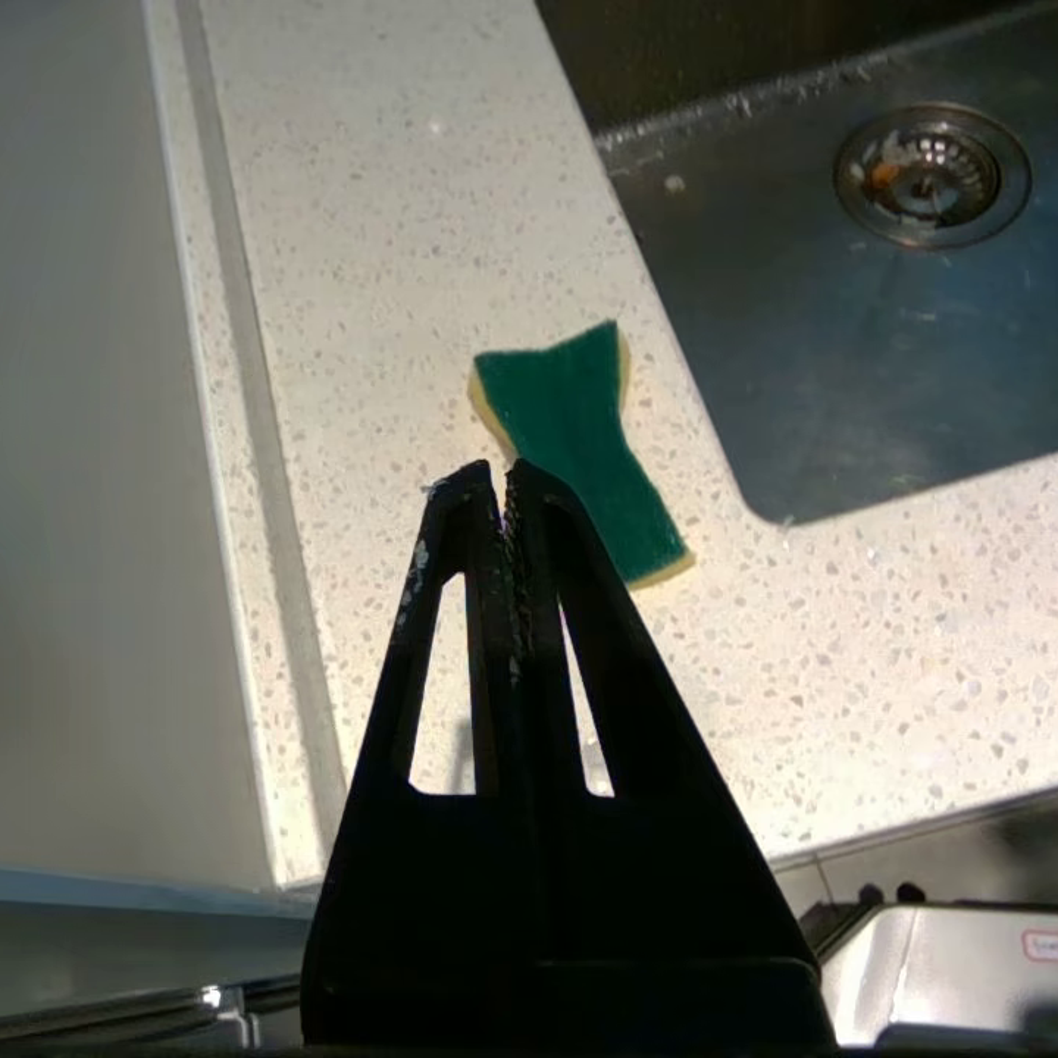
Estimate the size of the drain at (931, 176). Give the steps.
Physical span ≈ 9.8 cm
Edges: (835, 176), (1029, 176)
Span in the image = 1029 - 835 = 194 px
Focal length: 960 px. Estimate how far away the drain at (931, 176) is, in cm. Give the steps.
Depth = focal length × physical span / span in the image = 960 × 9.8 / 194 = 48.5 cm
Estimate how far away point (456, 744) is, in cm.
31.3
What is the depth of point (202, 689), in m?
0.259
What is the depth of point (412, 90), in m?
0.430
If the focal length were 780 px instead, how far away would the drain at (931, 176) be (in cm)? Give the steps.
Depth = focal length × physical span / span in the image = 780 × 9.8 / 194 = 39.4 cm
